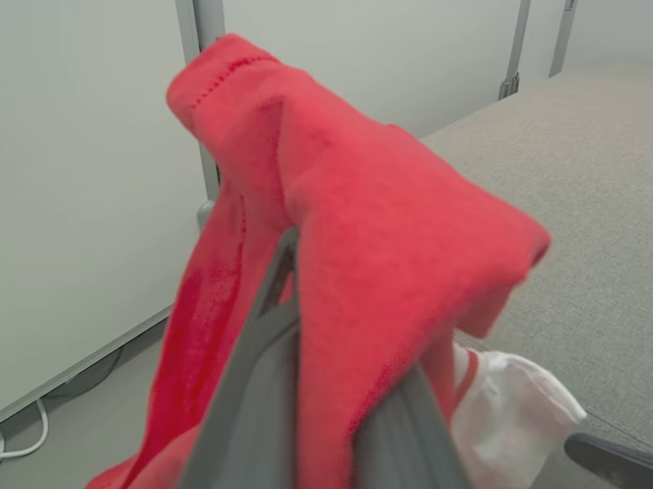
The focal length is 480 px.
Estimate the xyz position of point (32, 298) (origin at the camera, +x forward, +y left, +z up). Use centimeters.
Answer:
(65.7, 39.6, -7.3)

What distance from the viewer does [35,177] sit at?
59.3 cm

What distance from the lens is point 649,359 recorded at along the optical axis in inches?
15.11

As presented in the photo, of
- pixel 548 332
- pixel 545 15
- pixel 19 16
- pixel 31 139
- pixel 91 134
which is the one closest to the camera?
pixel 548 332

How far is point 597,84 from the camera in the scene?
925 mm

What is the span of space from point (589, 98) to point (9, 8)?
0.891 metres

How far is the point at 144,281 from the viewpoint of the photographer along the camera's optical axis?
0.788m

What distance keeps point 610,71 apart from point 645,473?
1106mm

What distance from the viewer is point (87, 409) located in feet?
2.561

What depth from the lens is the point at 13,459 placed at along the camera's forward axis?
28.01 inches

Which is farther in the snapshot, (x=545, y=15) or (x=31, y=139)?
(x=545, y=15)

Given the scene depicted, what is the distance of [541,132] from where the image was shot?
0.717 metres

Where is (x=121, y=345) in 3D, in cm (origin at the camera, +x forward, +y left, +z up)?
(80.6, 33.5, -16.6)

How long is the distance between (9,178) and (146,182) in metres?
0.183

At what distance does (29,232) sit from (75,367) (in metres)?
0.247

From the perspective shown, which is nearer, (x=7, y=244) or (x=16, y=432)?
(x=7, y=244)

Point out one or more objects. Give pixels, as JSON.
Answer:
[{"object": "red garment", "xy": [372, 222]}]

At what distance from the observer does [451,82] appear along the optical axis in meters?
1.217
